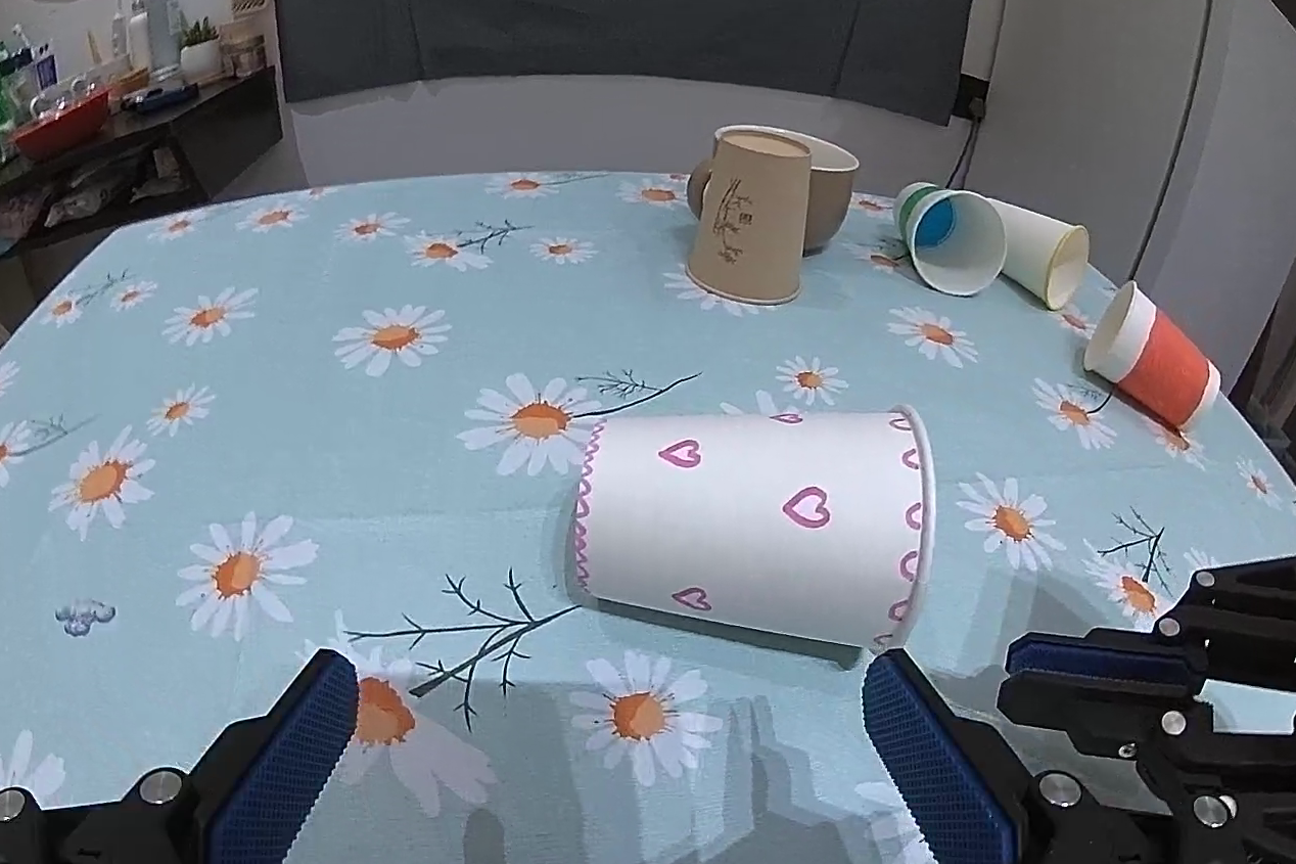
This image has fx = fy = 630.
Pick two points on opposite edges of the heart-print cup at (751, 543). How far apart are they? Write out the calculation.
Real span ≈ 5.7 cm
Edges: (751, 415), (751, 627)
Span in the image = 627 - 415 = 212 px
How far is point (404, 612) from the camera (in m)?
0.187
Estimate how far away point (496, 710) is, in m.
0.167
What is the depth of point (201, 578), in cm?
18.7
